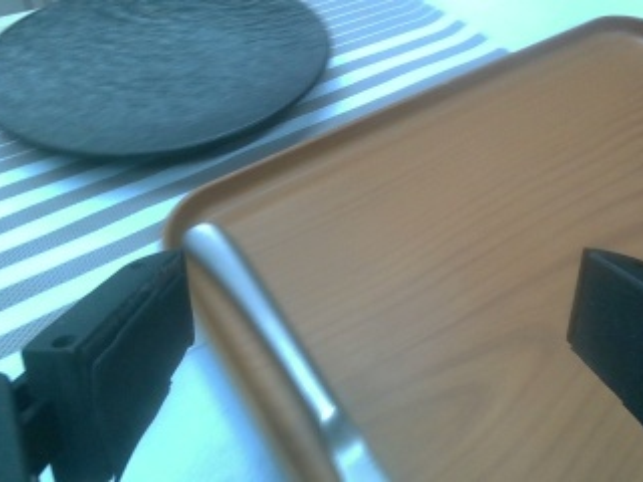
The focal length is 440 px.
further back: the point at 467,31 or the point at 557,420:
The point at 467,31.
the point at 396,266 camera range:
191 mm.
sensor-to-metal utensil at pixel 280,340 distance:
166 mm.
